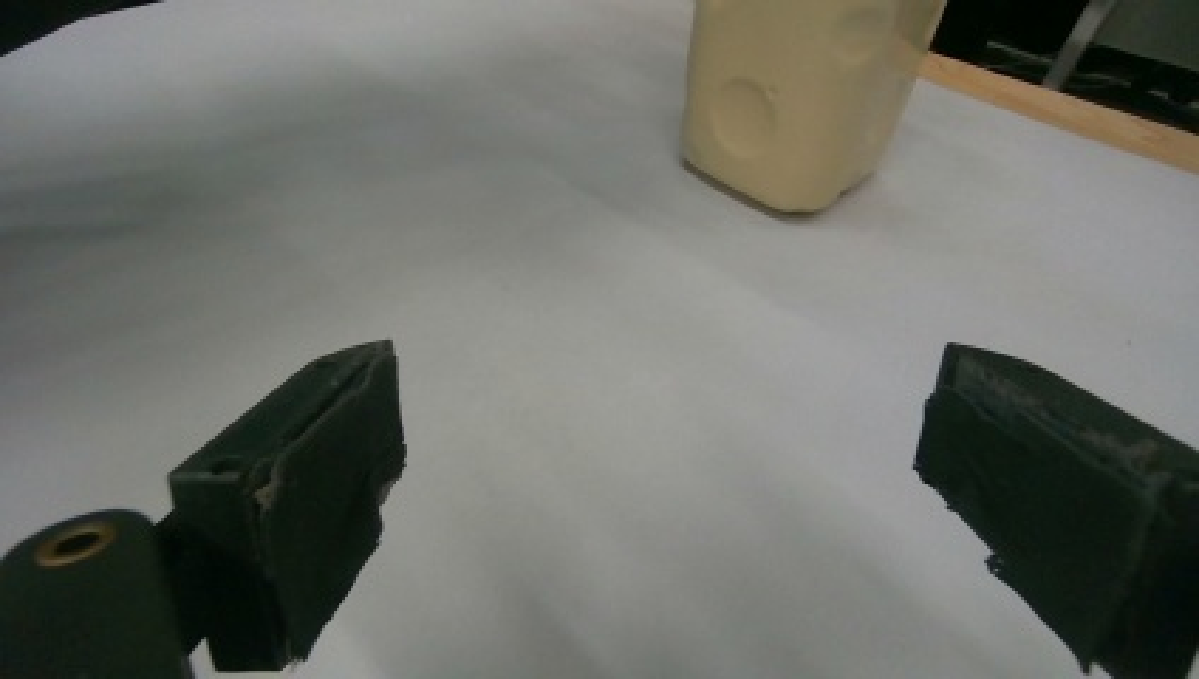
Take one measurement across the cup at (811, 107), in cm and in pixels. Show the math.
Actual size ≈ 9.4 cm
Endpoints: (685, 107), (903, 107)
Size in pixels = 903 − 685 = 218 px
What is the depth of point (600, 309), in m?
0.240
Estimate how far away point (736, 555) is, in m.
0.175
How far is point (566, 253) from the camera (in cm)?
26.2
